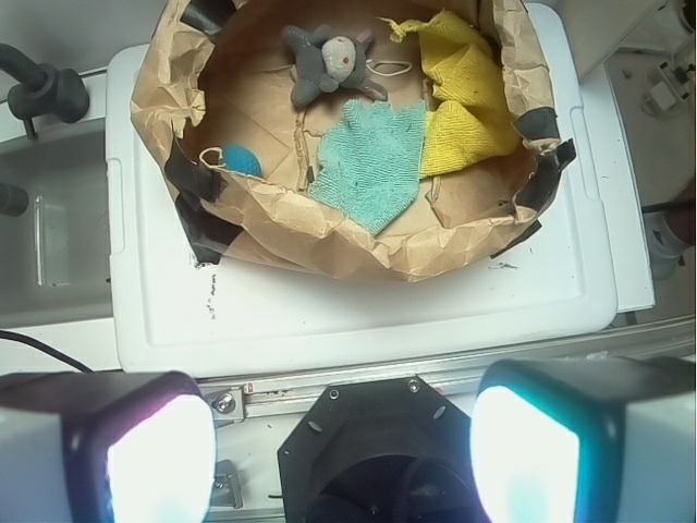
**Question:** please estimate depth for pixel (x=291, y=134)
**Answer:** Pixel (x=291, y=134) sits about 0.313 meters away.

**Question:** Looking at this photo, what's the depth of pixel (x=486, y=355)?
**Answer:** It's about 0.308 meters away.

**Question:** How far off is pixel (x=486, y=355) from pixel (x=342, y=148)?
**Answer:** It's about 0.218 meters.

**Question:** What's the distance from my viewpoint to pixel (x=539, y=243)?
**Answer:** Approximately 0.310 meters.

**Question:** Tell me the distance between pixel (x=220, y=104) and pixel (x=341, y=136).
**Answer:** Roughly 0.112 meters in a straight line.

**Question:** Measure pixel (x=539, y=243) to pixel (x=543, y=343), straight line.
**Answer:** It's about 0.088 meters.

